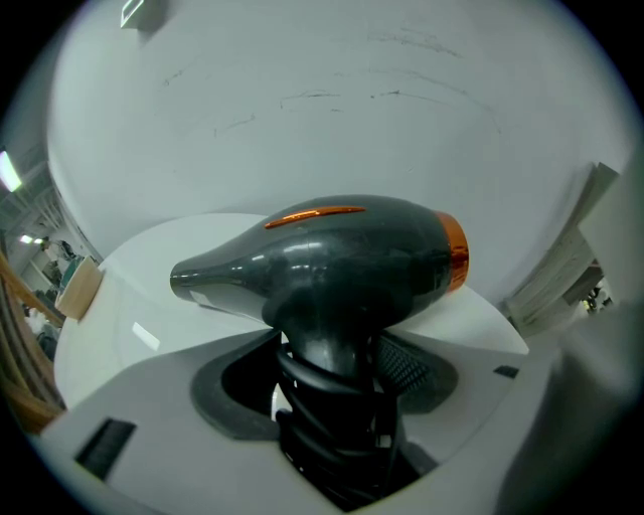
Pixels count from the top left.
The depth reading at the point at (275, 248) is 7.7 cm.
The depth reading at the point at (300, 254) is 7.4 cm.
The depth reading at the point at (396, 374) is 7.1 cm.
